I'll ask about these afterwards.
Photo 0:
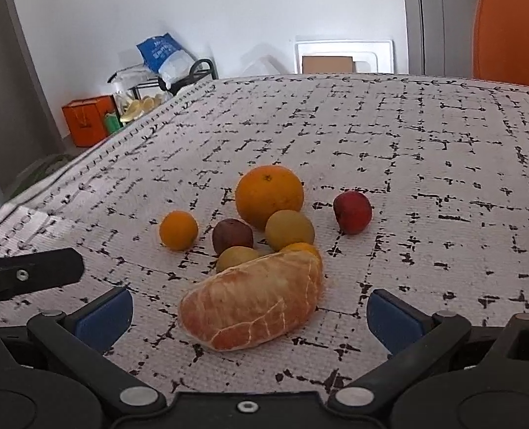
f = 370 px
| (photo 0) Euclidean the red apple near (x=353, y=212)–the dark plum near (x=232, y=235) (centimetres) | 7.1 |
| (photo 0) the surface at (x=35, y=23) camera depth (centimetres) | 197.7 |
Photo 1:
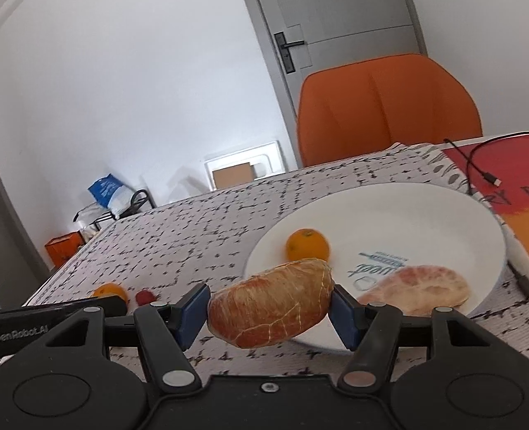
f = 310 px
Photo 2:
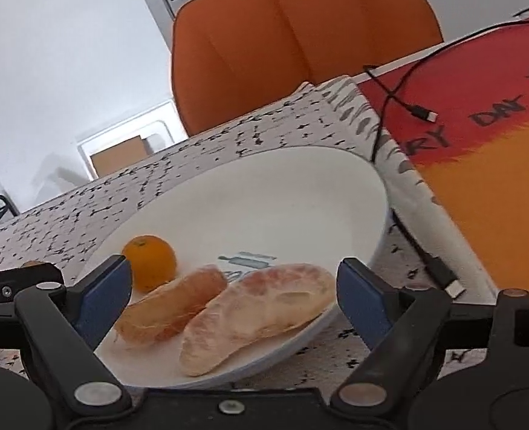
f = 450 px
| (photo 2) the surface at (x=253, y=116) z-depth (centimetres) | 52.3 |
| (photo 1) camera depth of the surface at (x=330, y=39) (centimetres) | 142.5 |
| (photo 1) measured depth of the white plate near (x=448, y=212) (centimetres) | 24.2 |
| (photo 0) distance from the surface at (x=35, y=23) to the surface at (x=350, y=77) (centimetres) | 258.0 |
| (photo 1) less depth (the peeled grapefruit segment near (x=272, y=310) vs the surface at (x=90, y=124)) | peeled grapefruit segment near (x=272, y=310) |
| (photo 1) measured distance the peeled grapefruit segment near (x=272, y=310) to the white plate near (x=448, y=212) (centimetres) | 21.0 |
